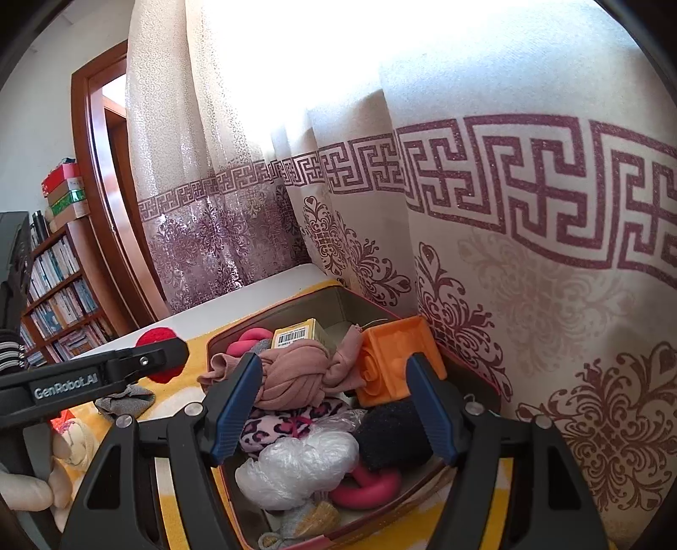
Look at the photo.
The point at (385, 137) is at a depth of 6.9 in.
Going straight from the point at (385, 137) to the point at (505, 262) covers 5.5 in.
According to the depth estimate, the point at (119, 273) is 44.5 in from the camera.
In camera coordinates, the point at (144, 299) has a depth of 50.0 in.
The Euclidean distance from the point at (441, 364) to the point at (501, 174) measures 5.7 in.
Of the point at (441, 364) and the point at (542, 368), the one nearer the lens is the point at (542, 368).
